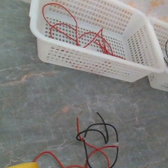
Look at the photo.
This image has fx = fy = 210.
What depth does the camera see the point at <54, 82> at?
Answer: 504 millimeters
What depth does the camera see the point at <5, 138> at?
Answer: 386 millimeters
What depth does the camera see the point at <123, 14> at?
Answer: 667 millimeters
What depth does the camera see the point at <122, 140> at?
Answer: 480 millimeters
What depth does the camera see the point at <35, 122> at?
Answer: 424 millimeters
